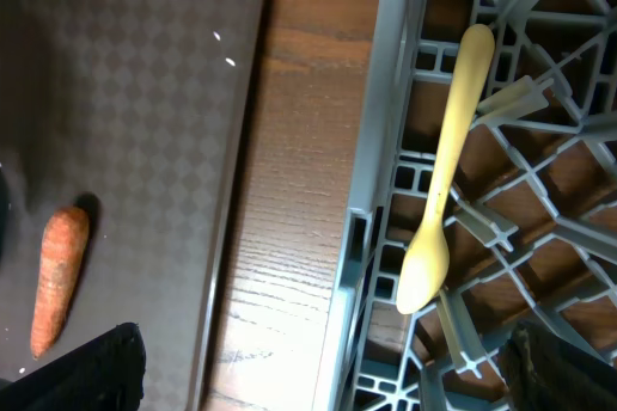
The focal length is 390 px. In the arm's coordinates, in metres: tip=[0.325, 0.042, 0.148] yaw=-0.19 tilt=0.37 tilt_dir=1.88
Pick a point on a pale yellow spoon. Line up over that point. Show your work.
Pale yellow spoon: at (426, 258)
Where the gripper would land: (345, 287)
Offset right in the image ≈ 0.036 m
Offset up in the image ≈ -0.001 m
Image right, in the arm's axes = (cos(yaw), sin(yaw)) = (cos(-0.19), sin(-0.19)) = (0.982, -0.189)
Image up, in the arm's axes = (-sin(yaw), cos(yaw)) = (0.189, 0.982)
Move = offset right × image right + offset up × image up = 0.036 × (0.982, -0.189) + (-0.001) × (0.189, 0.982) = (0.035, -0.008) m
New position = tip + move = (0.325, 0.042) + (0.035, -0.008) = (0.360, 0.034) m
Length of the move = √(0.035² + (-0.008)²) = 0.036 m
Lined up already (within 0.02 m)? 0.036 ≥ 0.02, so no
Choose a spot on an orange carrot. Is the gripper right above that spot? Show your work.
Orange carrot: at (65, 237)
Where the gripper would land: (345, 287)
Offset right in the image ≈ -0.201 m
Offset up in the image ≈ -0.001 m
Image right, in the arm's axes = (cos(yaw), sin(yaw)) = (cos(-0.19), sin(-0.19)) = (0.982, -0.189)
Image up, in the arm's axes = (-sin(yaw), cos(yaw)) = (0.189, 0.982)
Move = offset right × image right + offset up × image up = -0.201 × (0.982, -0.189) + (-0.001) × (0.189, 0.982) = (-0.198, 0.037) m
New position = tip + move = (0.325, 0.042) + (-0.198, 0.037) = (0.127, 0.079) m
Length of the move = √((-0.198)² + 0.037²) = 0.201 m
Lined up (within 0.02 m)? 0.201 ≥ 0.02, so no
